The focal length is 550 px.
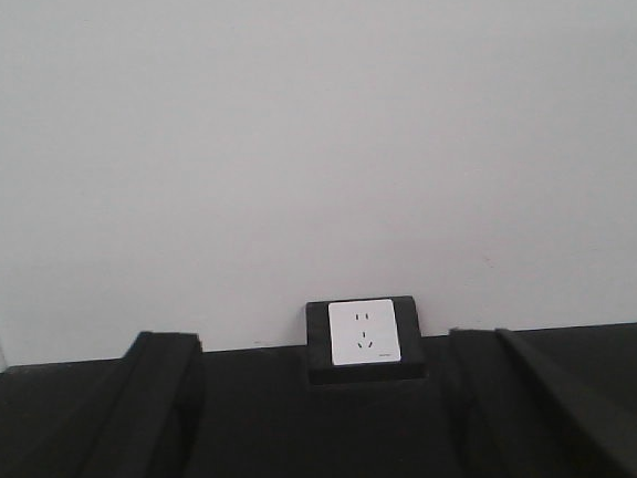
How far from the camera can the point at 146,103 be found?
634mm

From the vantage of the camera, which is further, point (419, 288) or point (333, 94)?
point (419, 288)

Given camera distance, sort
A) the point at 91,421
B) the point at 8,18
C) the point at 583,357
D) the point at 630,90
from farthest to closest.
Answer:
the point at 583,357, the point at 630,90, the point at 8,18, the point at 91,421

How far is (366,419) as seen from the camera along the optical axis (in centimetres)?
62.8

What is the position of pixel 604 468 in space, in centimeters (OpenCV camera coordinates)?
(3.7, 3.0, 7.2)

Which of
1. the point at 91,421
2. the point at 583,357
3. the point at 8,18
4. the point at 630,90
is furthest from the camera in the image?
the point at 583,357

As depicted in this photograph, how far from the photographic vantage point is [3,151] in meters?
0.653

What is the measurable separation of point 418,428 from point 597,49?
473 mm

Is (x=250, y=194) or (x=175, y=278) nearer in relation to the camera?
(x=250, y=194)

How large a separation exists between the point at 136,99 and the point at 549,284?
57.5cm

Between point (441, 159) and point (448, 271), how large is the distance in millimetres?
155

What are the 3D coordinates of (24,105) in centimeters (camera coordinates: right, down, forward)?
(-33.7, -15.4, 63.2)

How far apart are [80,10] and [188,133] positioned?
0.559 ft

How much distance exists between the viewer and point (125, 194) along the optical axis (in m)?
0.677

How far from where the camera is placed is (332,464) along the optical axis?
574 mm

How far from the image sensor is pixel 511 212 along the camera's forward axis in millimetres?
695

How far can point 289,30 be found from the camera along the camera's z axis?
60.5cm

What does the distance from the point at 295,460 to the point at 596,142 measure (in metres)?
0.507

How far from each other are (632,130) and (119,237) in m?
0.643

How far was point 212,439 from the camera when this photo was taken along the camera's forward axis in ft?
2.028

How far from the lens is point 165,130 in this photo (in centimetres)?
64.6

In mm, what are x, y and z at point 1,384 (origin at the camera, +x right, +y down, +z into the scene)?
(-418, 192, 737)
